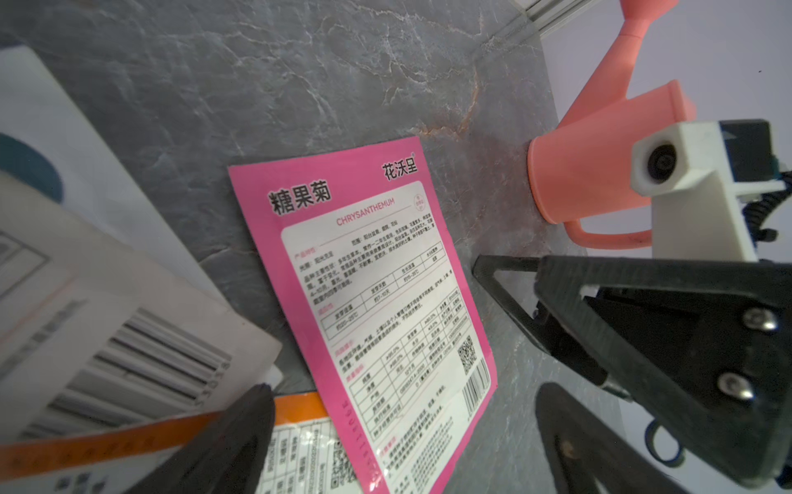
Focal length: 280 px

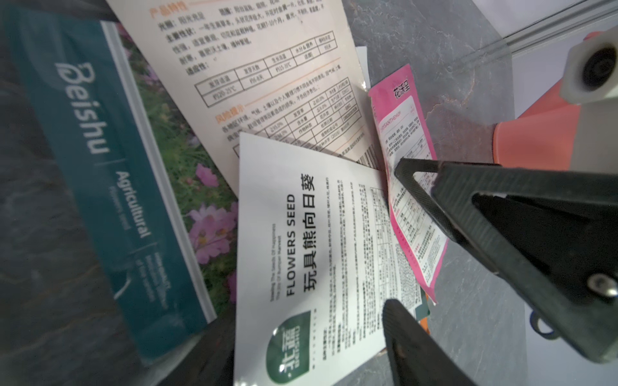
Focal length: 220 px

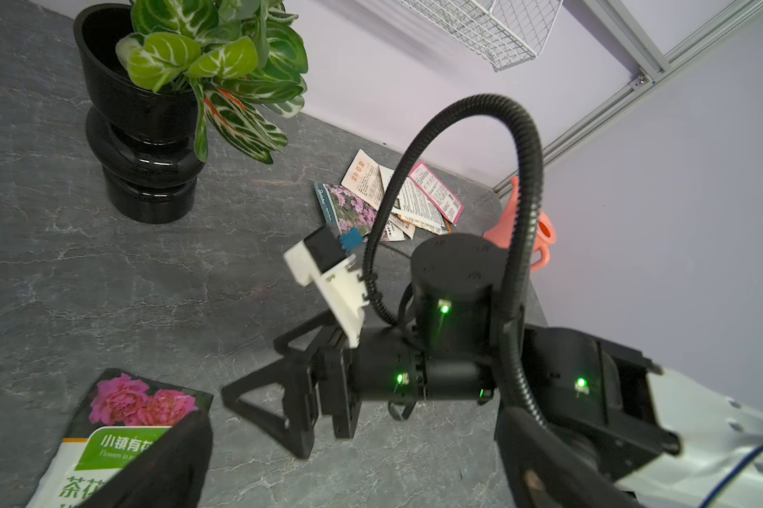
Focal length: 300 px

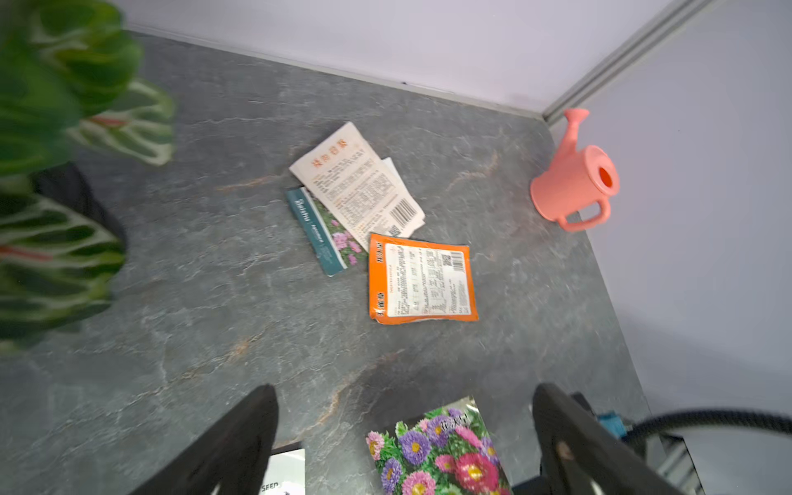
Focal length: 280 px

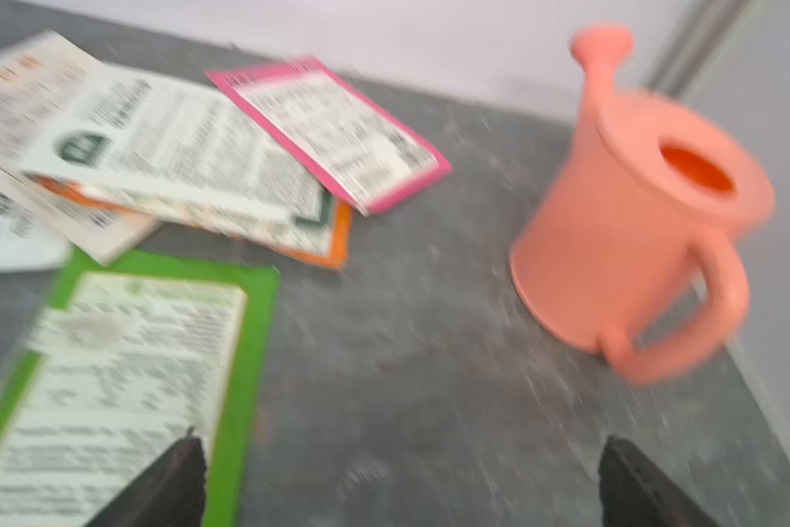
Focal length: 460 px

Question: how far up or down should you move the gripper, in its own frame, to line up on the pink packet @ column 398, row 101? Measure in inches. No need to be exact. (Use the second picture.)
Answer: up 3

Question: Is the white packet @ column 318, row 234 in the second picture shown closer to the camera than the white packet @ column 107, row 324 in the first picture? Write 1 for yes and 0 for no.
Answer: 0

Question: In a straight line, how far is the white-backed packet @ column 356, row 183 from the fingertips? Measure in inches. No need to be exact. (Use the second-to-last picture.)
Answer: 13

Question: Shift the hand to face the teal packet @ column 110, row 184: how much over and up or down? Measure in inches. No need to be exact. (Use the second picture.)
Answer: left 3; up 2

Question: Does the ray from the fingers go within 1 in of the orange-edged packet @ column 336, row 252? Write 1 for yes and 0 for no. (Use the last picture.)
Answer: 0

